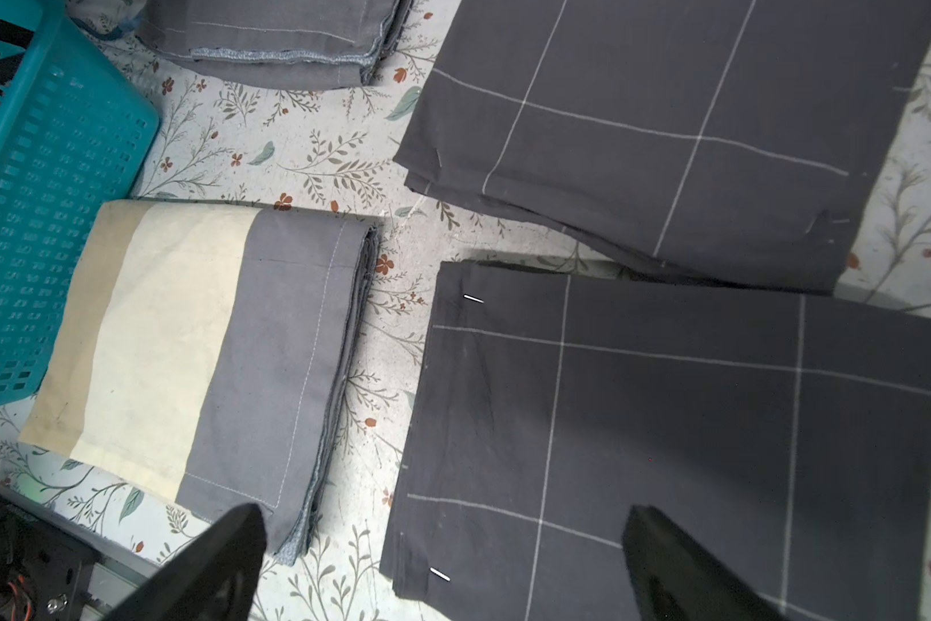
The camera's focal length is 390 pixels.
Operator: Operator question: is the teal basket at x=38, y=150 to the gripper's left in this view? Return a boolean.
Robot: true
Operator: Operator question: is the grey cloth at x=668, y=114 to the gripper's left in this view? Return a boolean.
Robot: false
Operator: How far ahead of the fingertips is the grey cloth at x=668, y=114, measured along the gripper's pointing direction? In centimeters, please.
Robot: 16.5 centimeters
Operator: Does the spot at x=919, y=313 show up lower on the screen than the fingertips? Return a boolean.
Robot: false
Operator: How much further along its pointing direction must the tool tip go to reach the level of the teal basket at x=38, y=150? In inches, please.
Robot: 9.3 inches
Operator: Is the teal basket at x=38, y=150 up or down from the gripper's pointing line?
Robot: up
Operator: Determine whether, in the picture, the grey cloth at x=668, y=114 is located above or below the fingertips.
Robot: above
